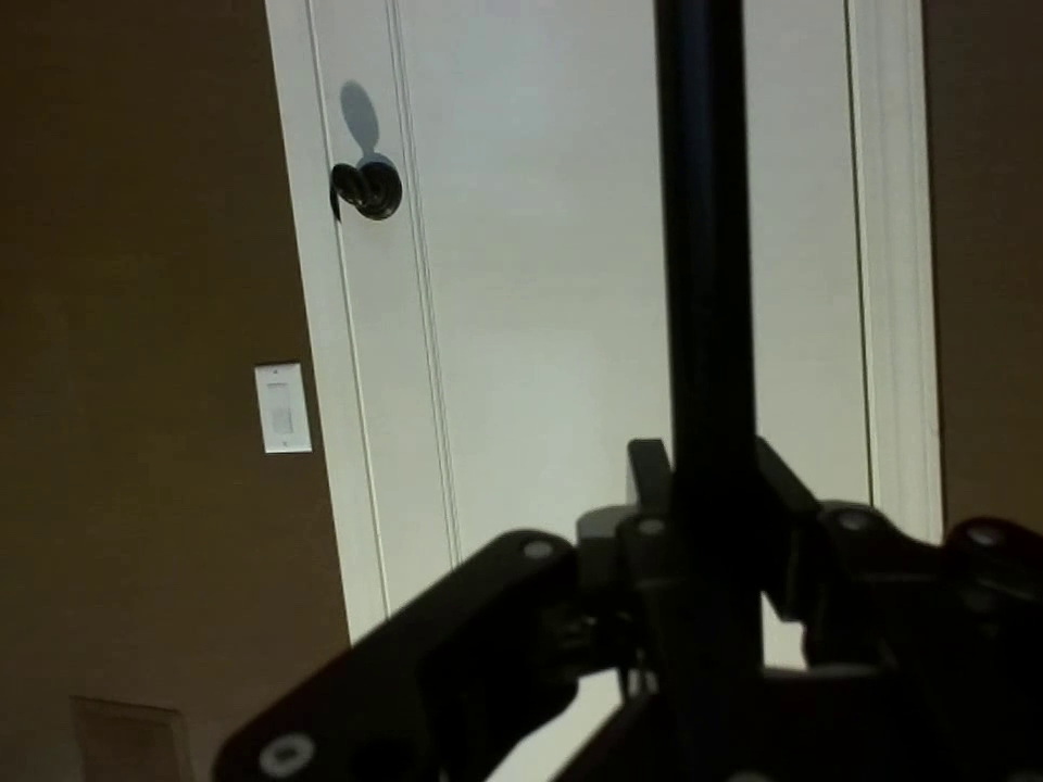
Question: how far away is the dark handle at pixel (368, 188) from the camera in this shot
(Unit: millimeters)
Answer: 935 mm

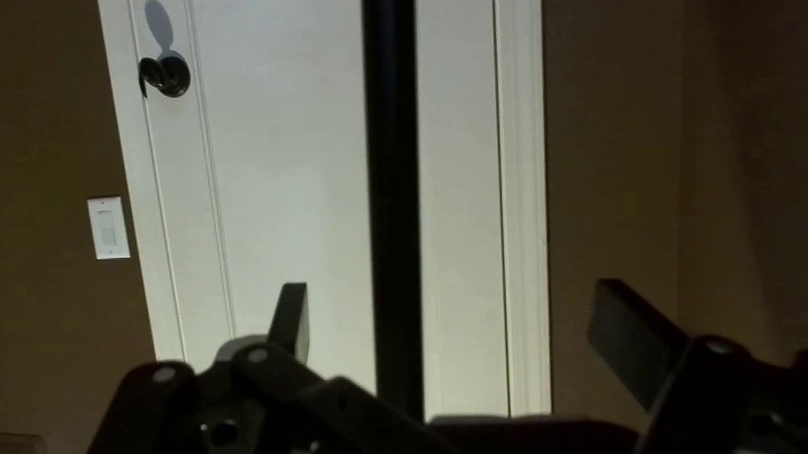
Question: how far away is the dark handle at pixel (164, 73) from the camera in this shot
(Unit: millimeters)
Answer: 885 mm

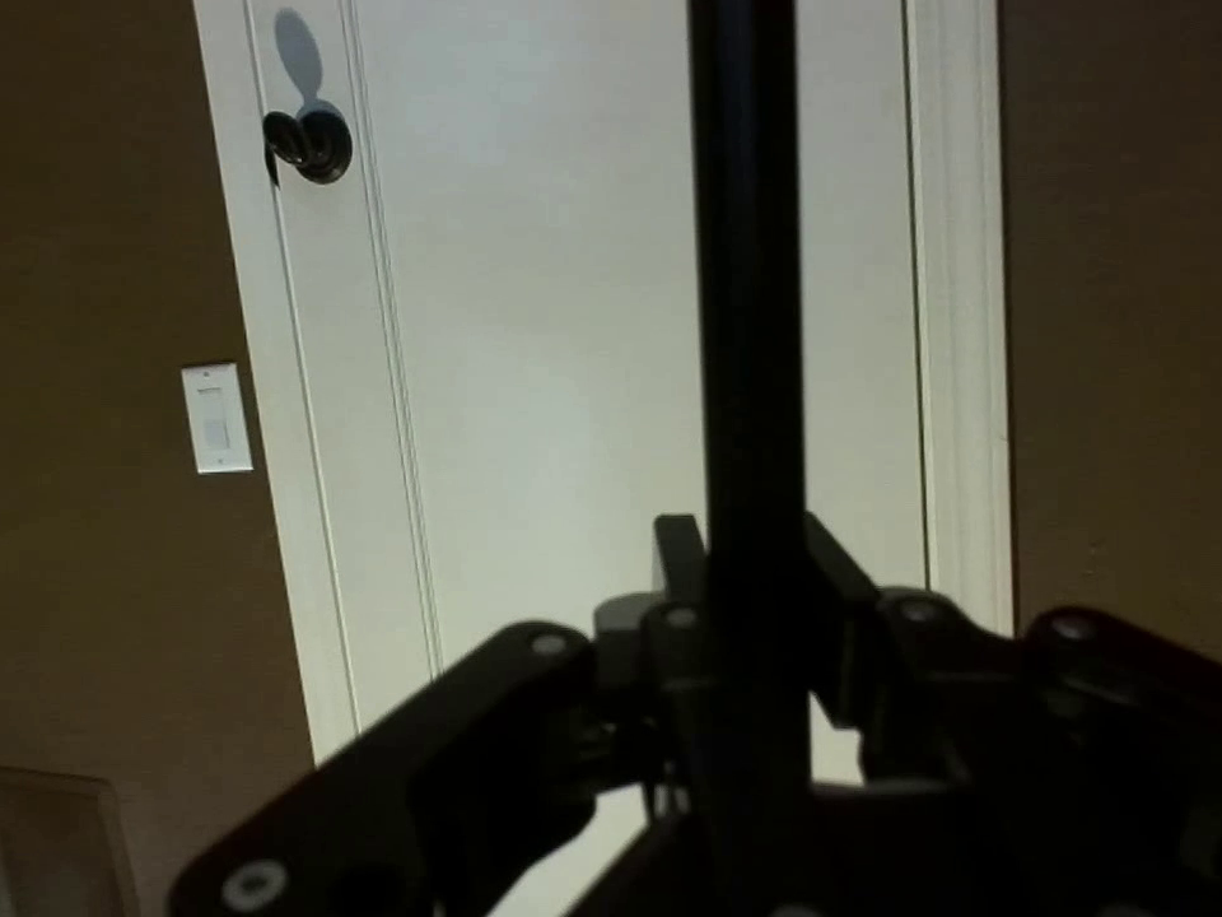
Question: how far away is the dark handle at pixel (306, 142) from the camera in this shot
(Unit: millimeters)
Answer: 885 mm

